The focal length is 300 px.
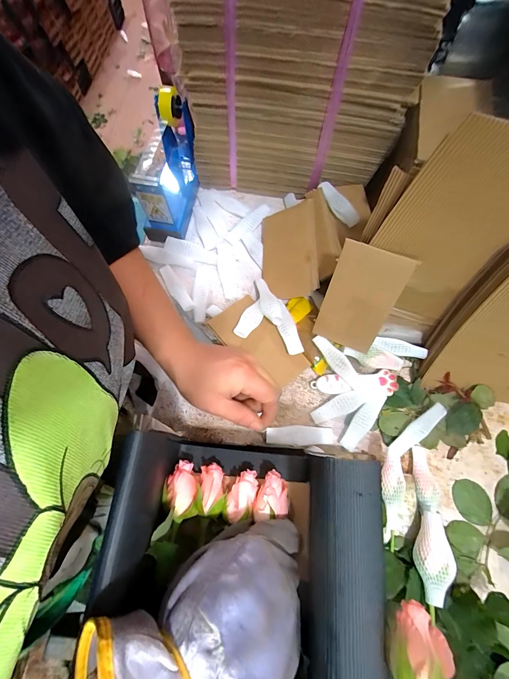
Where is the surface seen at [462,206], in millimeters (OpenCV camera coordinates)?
(186, -119, 265)

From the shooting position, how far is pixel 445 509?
37.4 centimetres

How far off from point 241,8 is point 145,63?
2.537 metres

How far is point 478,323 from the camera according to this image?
1.128 feet

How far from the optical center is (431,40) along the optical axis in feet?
1.025

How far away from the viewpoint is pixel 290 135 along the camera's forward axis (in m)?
0.426

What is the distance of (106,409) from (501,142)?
315 millimetres

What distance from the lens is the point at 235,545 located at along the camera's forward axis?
221mm

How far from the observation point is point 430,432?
40.3 centimetres

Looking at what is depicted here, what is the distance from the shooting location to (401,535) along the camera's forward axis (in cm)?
34.3

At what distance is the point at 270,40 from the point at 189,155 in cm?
20.5

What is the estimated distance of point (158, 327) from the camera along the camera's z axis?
0.915ft

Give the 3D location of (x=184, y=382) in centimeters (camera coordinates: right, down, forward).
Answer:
(-6.7, 4.1, 28.3)

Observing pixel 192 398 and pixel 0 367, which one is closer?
pixel 0 367

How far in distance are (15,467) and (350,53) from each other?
465 millimetres

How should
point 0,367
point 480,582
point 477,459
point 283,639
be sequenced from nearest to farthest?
point 0,367 < point 283,639 < point 480,582 < point 477,459

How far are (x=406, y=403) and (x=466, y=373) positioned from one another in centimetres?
8.5

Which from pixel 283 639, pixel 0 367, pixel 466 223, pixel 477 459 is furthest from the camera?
pixel 477 459

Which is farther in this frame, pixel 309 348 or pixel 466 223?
pixel 309 348

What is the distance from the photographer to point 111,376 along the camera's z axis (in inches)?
6.82

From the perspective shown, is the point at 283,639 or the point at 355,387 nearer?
the point at 283,639

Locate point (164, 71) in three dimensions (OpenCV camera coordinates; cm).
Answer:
(-14.3, -42.6, 47.1)

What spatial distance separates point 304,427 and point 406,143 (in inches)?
16.39
